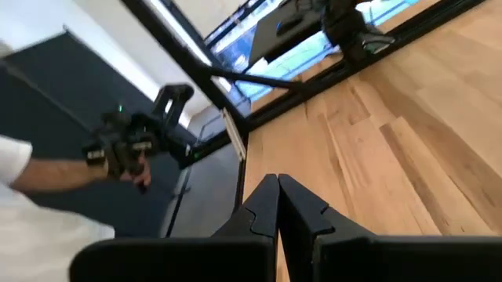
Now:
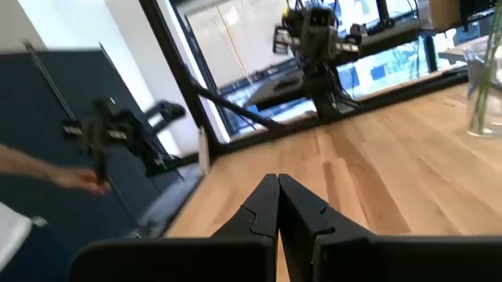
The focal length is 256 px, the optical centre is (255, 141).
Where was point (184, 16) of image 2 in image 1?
out of view
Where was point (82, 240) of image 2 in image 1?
[133, 223]
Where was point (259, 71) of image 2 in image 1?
[241, 5]
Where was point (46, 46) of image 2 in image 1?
[11, 48]
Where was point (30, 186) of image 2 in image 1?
[67, 193]
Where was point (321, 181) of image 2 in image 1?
[387, 152]
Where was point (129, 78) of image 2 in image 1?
[109, 56]
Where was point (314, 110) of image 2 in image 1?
[337, 52]
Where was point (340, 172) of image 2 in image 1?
[406, 138]
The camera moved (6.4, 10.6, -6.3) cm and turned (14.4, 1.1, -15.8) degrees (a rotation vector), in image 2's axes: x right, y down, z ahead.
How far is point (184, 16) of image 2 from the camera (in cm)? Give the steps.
In image 1: out of view, so can't triangulate
Depth by eye: about 284.2 cm
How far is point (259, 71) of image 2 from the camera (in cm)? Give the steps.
In image 1: (241, 5)
Lens distortion: small
With the camera's turn undone = (241, 5) rotated by (-14.4, -1.1, 15.8) degrees = (263, 79)
Disparity in y = 79 - 71 = 8 px, too small to triangulate
Depth by eye: about 303.8 cm
